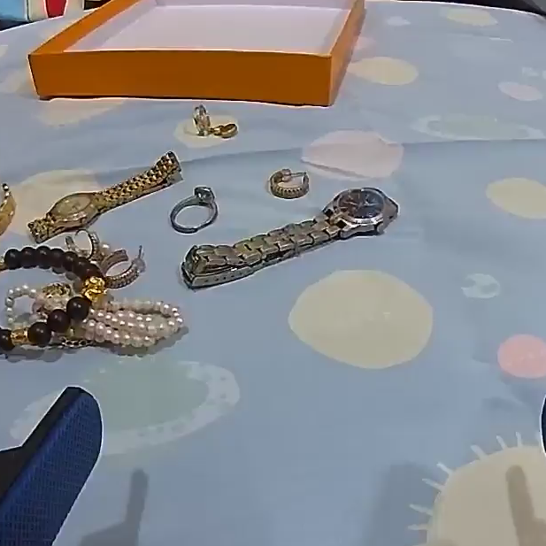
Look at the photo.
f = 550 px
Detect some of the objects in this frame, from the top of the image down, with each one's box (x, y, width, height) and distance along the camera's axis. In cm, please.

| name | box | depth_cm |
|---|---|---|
| gold wristwatch | [28, 152, 153, 90] | 22.8 |
| gold ring | [268, 168, 42, 31] | 24.9 |
| silver wristwatch | [181, 188, 217, 101] | 22.4 |

